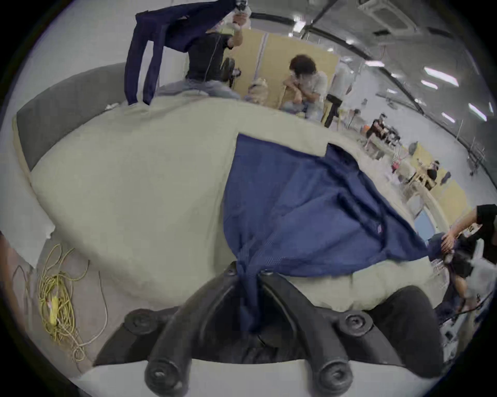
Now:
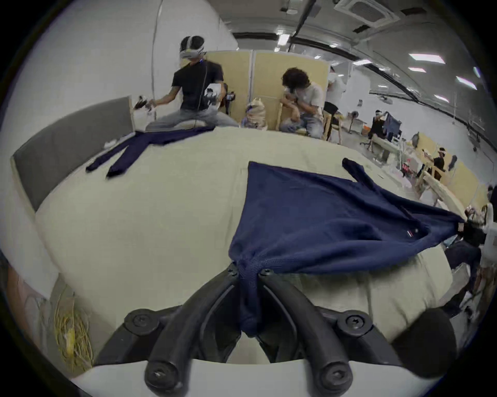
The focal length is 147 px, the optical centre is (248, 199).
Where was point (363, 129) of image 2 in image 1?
[362, 128]
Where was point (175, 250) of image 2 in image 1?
[179, 181]
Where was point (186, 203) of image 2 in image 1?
[191, 149]
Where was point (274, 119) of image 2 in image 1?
[275, 100]
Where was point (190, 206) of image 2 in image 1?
[195, 151]
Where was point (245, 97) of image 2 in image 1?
[250, 75]
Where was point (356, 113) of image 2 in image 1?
[358, 111]
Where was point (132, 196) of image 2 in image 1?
[138, 143]
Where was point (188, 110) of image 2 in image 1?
[193, 80]
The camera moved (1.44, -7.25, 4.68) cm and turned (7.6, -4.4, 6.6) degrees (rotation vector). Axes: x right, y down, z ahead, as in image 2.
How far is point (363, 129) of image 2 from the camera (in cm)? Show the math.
In image 1: (362, 128)
Lens distortion: too large to triangulate
Depth ≈ 551.5 cm
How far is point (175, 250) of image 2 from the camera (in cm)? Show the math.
In image 1: (179, 181)
Lens distortion: too large to triangulate
Depth ≈ 22.3 cm
